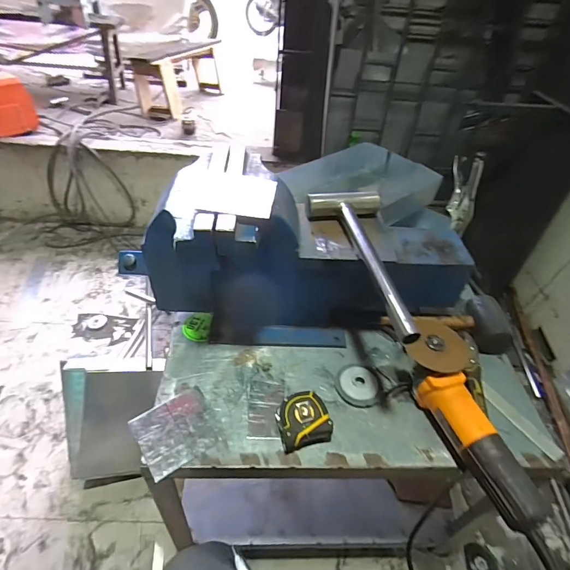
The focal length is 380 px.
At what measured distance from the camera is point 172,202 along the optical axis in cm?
54.5

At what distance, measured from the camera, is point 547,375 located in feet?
4.10

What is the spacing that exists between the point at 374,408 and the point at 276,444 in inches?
6.43

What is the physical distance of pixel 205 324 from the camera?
0.69 meters

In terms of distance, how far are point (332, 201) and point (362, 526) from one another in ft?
2.24

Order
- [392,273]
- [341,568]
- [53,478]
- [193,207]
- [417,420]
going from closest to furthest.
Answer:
[193,207] < [417,420] < [392,273] < [341,568] < [53,478]

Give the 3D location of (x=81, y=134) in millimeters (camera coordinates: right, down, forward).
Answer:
(-811, -600, 1520)

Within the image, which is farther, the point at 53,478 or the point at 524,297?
the point at 524,297

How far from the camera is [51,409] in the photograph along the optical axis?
43.81 inches

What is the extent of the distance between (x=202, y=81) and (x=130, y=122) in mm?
703

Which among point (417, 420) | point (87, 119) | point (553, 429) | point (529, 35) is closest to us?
point (417, 420)

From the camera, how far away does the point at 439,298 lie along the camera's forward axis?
67.5cm

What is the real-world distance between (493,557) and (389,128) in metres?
1.42

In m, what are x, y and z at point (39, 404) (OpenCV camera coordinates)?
(-0.720, 0.349, 1.119)

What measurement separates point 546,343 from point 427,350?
3.467ft

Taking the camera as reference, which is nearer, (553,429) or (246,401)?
(246,401)

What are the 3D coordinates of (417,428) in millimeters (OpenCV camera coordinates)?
(201, 217, 578)

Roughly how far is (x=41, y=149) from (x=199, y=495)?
1453 mm

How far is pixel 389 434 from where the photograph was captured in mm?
567

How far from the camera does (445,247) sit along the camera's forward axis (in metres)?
0.65

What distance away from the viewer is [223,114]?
89.69 inches

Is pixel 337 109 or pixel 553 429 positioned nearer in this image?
pixel 553 429

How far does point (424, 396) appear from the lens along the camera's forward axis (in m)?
0.58
